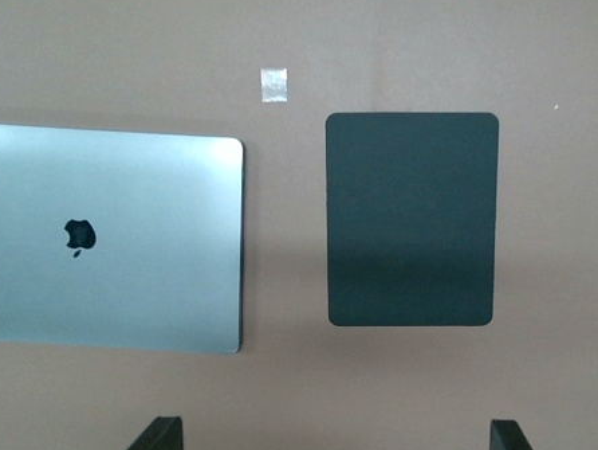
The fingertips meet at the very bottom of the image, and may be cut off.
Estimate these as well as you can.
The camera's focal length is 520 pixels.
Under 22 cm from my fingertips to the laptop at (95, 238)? no
